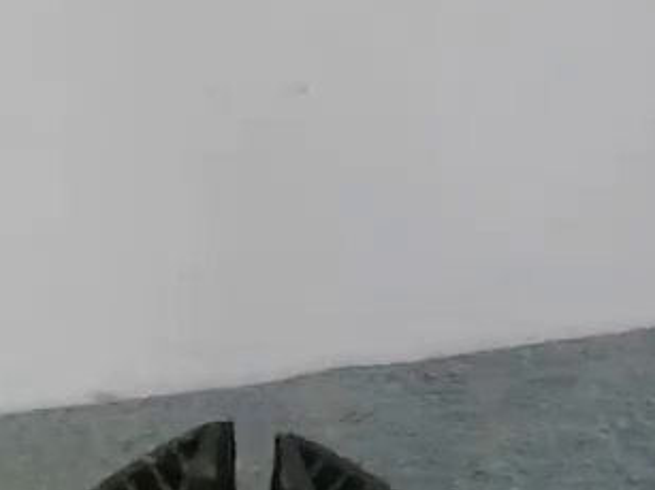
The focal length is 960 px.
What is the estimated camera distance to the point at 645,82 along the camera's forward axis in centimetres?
39.1

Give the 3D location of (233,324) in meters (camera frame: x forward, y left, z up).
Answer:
(0.428, 0.042, -0.036)

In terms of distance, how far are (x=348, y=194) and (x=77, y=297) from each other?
0.413 ft

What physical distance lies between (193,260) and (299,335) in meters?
0.060

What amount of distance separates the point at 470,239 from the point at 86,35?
0.180 m

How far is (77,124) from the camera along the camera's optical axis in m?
0.379

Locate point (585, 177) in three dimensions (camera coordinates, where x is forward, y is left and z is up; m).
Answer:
(0.410, -0.110, 0.029)

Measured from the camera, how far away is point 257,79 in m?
0.374

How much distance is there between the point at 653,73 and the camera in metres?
0.390

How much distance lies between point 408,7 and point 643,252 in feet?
0.519

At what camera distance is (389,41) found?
37.1cm

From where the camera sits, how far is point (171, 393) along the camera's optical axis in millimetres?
437

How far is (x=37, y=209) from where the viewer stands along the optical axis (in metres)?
0.396

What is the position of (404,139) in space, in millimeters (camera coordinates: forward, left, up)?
(393, -31, 43)

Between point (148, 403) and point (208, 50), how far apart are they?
162mm

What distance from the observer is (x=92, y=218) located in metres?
0.400

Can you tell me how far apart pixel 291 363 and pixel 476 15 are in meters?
0.173

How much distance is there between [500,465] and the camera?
368mm
